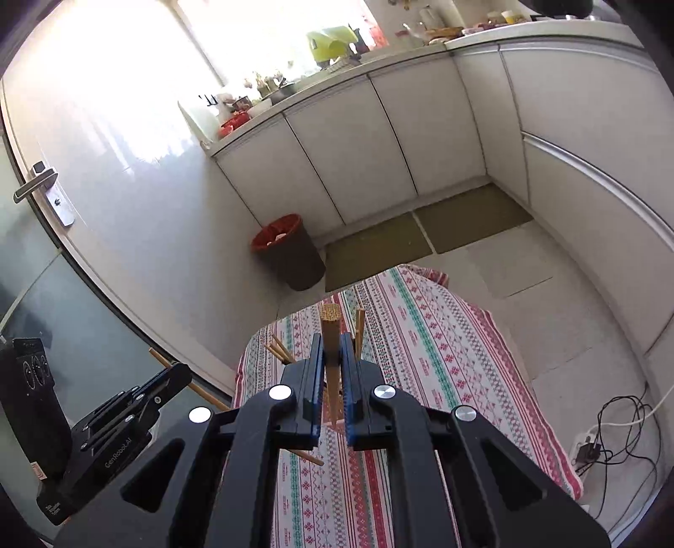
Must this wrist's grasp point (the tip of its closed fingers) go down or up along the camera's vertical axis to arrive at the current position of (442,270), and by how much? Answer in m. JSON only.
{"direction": "up", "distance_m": 0.067}

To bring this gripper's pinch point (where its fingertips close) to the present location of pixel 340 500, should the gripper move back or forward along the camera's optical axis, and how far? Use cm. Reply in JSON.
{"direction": "forward", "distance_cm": 18.7}

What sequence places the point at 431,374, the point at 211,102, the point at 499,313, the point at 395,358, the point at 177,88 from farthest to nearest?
1. the point at 211,102
2. the point at 177,88
3. the point at 499,313
4. the point at 395,358
5. the point at 431,374

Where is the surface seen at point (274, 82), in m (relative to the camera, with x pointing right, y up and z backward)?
(-0.374, 1.256, -1.285)

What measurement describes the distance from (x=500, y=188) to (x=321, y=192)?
933mm

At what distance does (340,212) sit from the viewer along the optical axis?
128.6 cm

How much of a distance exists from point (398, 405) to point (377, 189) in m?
1.235

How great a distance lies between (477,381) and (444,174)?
106.6cm

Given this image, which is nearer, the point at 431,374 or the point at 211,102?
the point at 431,374

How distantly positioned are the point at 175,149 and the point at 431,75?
1122mm

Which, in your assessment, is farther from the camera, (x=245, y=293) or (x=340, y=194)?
(x=340, y=194)

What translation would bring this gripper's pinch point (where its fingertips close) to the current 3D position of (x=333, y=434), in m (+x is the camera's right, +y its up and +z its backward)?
(0.001, -0.253, -0.292)

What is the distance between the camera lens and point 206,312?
780 millimetres

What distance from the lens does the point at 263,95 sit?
132.0 centimetres

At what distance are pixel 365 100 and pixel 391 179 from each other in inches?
15.83

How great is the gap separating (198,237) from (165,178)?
0.857 ft

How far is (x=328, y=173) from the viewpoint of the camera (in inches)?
44.96

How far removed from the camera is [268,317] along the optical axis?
1.129 metres

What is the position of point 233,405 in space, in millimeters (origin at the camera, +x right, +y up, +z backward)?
(-253, -324, -571)

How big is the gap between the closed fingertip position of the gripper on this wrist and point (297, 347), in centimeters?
51.8

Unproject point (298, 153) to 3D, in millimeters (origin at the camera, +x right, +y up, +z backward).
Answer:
(-156, 566, -1076)

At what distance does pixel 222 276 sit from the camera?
0.919 metres

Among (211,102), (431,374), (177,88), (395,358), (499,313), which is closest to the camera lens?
(431,374)

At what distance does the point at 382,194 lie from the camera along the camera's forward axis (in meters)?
1.215

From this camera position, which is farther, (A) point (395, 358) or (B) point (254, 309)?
(B) point (254, 309)

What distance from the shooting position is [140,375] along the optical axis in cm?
40.3

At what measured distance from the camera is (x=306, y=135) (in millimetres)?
1021
